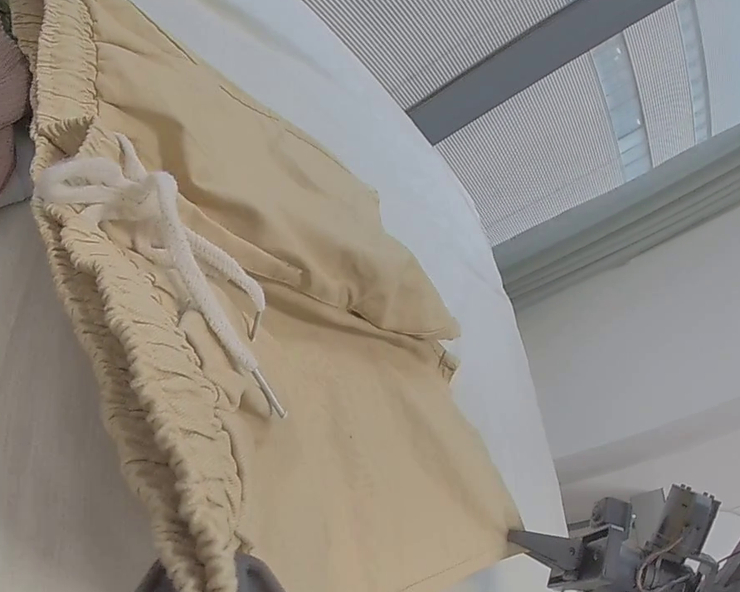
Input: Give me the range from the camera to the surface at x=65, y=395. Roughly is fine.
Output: 138 millimeters from the camera.
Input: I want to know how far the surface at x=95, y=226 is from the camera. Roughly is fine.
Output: 103 millimeters.
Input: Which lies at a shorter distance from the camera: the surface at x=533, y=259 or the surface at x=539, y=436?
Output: The surface at x=539, y=436 is in front.
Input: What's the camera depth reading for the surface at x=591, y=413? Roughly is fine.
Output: 1962 millimeters from the camera.
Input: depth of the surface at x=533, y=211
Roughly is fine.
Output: Looks like 1963 millimeters.
